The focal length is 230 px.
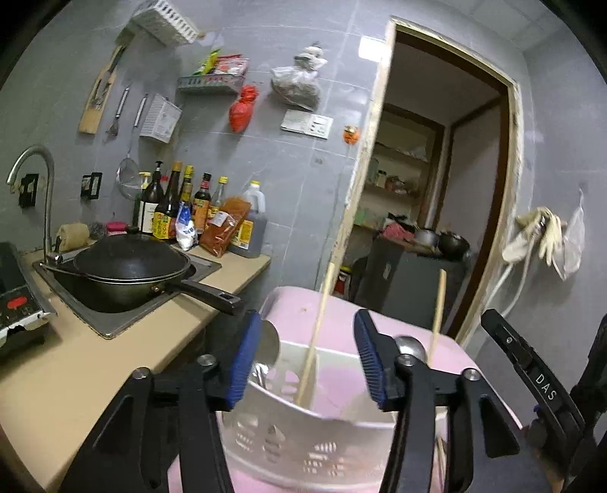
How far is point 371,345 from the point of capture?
0.295ft

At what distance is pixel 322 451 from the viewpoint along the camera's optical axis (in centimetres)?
11.0

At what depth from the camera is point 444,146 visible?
5.627 ft

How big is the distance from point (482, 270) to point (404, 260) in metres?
0.433

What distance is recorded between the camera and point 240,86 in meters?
0.687

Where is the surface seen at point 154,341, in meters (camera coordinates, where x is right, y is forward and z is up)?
(-0.213, 0.266, -0.123)

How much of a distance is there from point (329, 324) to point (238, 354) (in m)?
0.388

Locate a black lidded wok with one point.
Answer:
(132, 269)

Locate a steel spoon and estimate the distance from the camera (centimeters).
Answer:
(411, 347), 17.4 centimeters

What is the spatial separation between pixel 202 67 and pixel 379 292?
4.745 ft

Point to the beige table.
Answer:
(75, 376)

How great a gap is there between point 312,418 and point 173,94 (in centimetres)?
103.5

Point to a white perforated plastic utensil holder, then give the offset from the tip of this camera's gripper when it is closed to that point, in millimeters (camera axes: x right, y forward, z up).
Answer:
(303,448), offset (0, -18, -90)

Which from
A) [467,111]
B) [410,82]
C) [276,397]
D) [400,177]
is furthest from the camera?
[400,177]

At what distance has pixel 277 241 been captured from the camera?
84.0 centimetres

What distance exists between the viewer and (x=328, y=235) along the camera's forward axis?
826mm

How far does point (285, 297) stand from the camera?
525 mm

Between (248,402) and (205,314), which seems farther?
(205,314)

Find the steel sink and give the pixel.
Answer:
[102, 322]

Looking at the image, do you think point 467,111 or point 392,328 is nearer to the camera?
point 392,328

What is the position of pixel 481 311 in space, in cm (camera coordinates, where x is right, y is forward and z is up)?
(80.6, 81.1, -25.3)

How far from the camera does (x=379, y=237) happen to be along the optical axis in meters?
1.588
